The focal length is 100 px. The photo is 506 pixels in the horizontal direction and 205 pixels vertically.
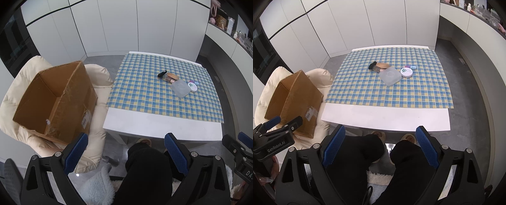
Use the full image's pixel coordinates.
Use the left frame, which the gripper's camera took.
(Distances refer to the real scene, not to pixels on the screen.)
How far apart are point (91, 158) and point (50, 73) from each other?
1.388ft

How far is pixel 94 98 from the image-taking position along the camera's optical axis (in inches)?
16.49

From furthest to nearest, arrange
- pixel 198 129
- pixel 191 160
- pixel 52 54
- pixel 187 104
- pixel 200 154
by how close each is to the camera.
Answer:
pixel 52 54
pixel 200 154
pixel 187 104
pixel 198 129
pixel 191 160

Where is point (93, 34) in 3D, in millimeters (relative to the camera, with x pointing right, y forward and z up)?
(-468, 1064, 1049)

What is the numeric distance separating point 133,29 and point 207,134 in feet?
4.283

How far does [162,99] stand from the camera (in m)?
0.382

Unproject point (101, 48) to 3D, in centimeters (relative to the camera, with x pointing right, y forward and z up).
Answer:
(-37.9, 128.7, 90.6)

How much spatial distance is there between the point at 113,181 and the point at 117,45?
4.901 ft

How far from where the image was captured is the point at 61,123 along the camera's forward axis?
20.7cm

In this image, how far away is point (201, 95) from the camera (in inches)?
14.78

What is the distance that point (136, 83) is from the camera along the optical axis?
43.6cm

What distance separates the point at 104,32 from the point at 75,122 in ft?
4.330

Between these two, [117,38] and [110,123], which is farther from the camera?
[117,38]

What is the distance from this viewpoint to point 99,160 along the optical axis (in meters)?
0.351

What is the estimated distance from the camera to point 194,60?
107.2 cm

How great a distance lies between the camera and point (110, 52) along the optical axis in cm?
133.9

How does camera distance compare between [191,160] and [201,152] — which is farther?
[201,152]
